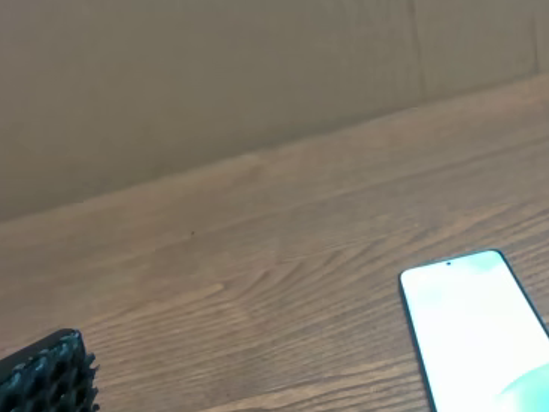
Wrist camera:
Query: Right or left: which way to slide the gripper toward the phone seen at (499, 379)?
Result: Right, judging by the image.
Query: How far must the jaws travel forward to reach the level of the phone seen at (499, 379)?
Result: That'd be 11.7 cm.
